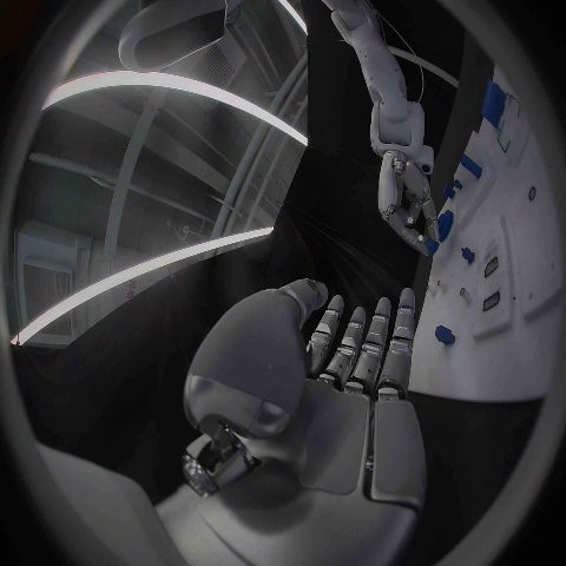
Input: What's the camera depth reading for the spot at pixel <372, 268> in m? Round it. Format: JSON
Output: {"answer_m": 1.2}
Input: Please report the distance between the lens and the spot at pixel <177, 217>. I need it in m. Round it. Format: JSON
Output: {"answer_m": 2.1}
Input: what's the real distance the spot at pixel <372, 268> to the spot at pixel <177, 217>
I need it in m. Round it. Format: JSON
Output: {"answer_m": 2.7}
